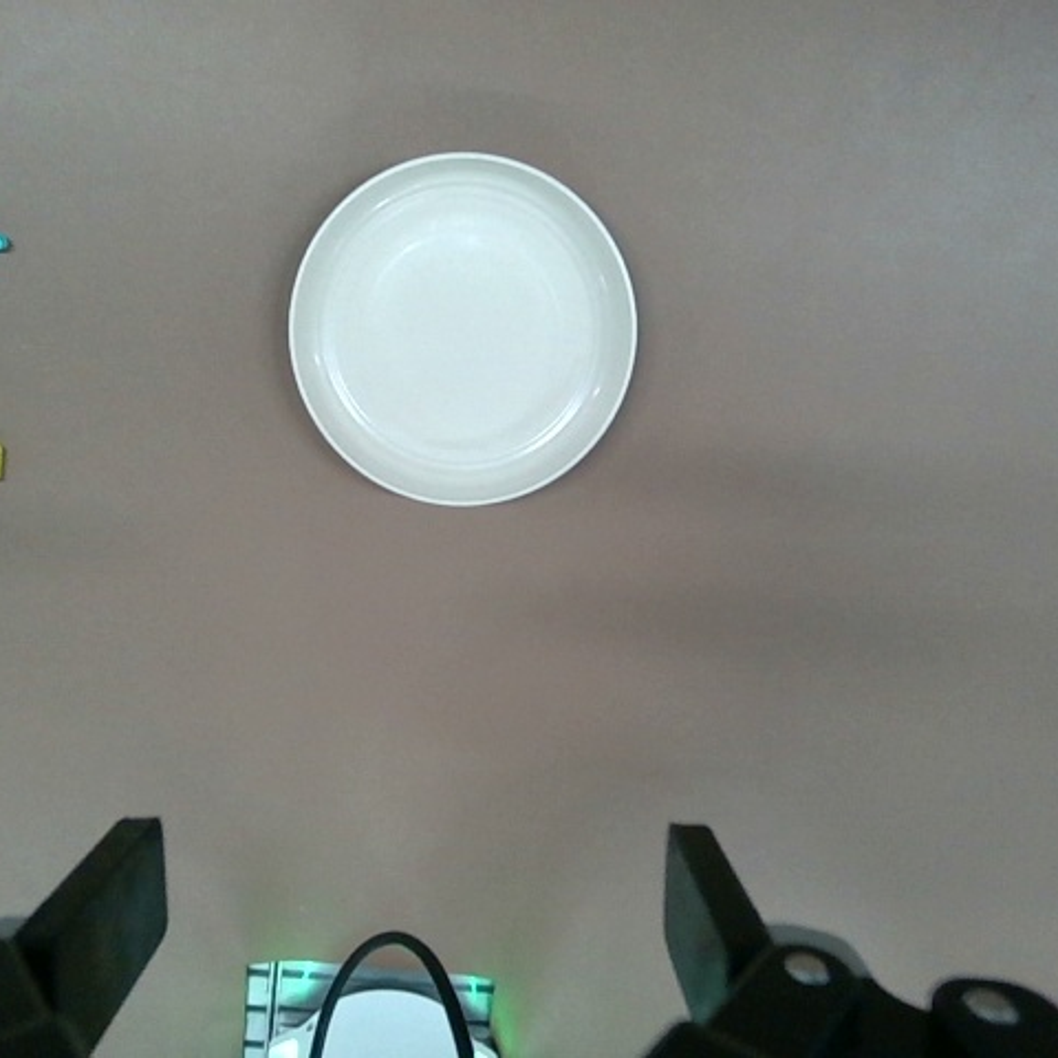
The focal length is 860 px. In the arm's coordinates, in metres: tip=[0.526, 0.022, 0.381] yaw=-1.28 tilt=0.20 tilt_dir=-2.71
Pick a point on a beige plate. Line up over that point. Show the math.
Beige plate: at (463, 329)
Where the gripper would land: (436, 436)
Offset right in the picture ≈ 0.018 m
Offset up in the picture ≈ 0.064 m
Picture right, in the arm's axes = (cos(yaw), sin(yaw)) = (cos(-1.28), sin(-1.28)) = (0.287, -0.958)
Picture up, in the arm's axes = (-sin(yaw), cos(yaw)) = (0.958, 0.287)
Move = offset right × picture right + offset up × picture up = 0.018 × (0.287, -0.958) + 0.064 × (0.958, 0.287) = (0.066, 0.001) m
Target = tip + move = (0.526, 0.022) + (0.066, 0.001) = (0.592, 0.023) m
Length of the move = √(0.066² + 0.001²) = 0.066 m
Lined up before moving (within 0.02 m)? 0.066 ≥ 0.02, so no
